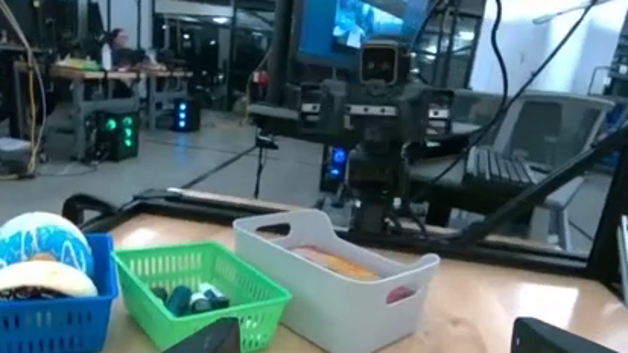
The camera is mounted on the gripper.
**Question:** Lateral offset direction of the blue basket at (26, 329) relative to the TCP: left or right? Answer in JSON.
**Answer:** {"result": "left"}

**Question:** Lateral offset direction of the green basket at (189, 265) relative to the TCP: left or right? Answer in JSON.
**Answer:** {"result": "left"}

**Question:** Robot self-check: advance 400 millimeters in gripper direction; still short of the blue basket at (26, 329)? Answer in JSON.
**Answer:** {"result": false}

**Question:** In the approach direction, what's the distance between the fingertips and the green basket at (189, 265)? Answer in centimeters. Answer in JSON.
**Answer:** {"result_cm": 38.7}

